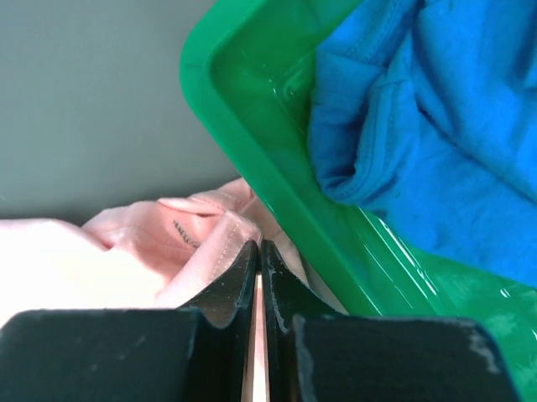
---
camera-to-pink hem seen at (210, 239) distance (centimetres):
16.4
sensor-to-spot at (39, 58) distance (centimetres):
19.5
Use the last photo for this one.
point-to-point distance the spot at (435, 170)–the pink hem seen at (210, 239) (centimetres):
10.8
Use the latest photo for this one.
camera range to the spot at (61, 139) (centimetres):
20.3
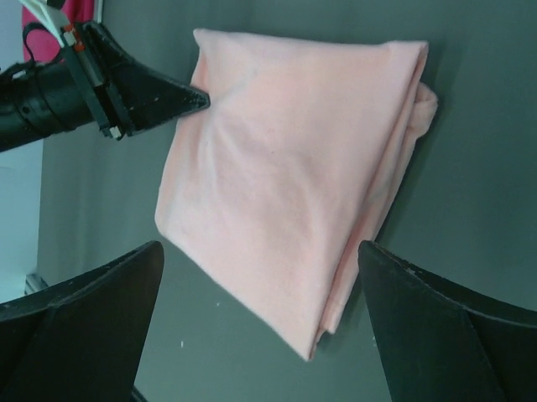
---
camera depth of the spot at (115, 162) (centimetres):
48.7
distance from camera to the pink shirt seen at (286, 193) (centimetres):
25.6
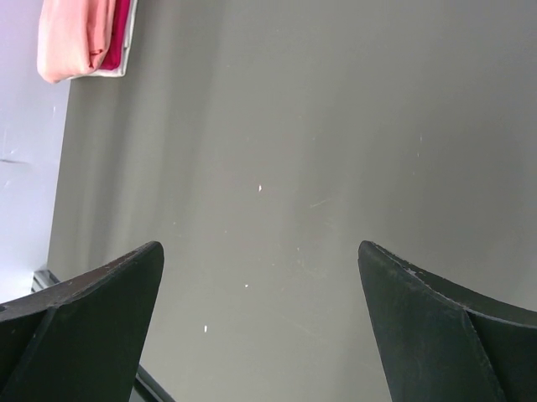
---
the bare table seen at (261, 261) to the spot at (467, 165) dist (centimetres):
20.7
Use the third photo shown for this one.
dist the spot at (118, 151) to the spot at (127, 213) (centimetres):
11.2
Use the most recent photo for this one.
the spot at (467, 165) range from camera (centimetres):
23.0
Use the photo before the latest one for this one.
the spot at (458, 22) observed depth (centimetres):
20.0
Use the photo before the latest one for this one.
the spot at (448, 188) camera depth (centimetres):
20.6
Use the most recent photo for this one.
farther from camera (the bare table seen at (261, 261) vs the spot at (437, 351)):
bare table seen at (261, 261)
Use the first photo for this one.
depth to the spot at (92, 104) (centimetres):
19.2
